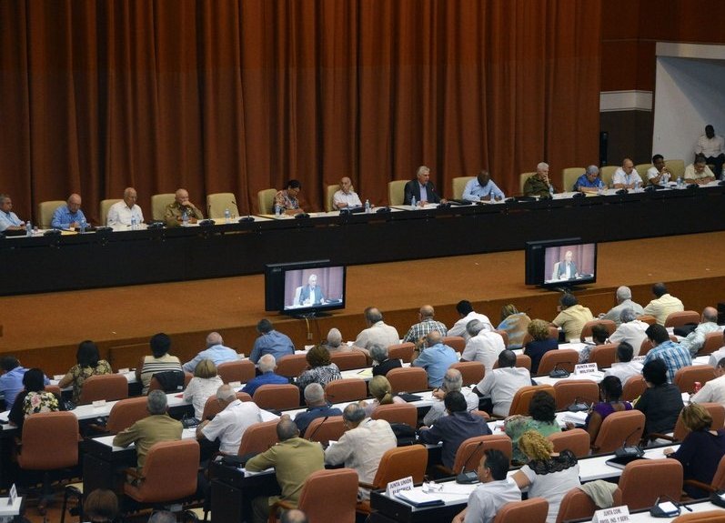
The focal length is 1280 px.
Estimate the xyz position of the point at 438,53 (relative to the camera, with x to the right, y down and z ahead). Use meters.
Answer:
(1.14, -3.11, 19.11)

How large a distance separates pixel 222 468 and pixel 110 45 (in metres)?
9.82

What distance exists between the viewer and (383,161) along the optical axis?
18.7 meters

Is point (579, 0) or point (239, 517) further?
point (579, 0)

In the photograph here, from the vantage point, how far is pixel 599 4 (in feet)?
66.4

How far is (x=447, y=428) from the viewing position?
7.96m

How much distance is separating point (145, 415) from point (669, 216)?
1061 centimetres

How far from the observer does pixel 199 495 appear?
816 centimetres

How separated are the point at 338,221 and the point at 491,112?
5316mm

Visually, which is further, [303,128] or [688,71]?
[688,71]

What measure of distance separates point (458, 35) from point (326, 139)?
271cm

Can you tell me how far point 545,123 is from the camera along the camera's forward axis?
65.9 feet

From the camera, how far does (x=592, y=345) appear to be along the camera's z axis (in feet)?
36.2

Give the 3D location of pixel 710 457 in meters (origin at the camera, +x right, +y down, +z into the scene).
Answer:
(2.02, 1.14, 7.42)

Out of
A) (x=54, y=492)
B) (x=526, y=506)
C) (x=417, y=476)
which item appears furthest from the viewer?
(x=54, y=492)

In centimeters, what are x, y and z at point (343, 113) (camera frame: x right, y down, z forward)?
(-27, -213, 1841)

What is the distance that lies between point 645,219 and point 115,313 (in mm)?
7855

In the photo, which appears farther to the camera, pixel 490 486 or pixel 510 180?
pixel 510 180

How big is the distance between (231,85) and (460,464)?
10.8 meters

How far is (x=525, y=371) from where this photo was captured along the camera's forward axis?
30.7ft

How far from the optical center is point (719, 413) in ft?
27.6

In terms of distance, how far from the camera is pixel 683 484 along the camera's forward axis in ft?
24.5

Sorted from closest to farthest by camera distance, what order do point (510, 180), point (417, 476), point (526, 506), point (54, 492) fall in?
point (526, 506), point (417, 476), point (54, 492), point (510, 180)
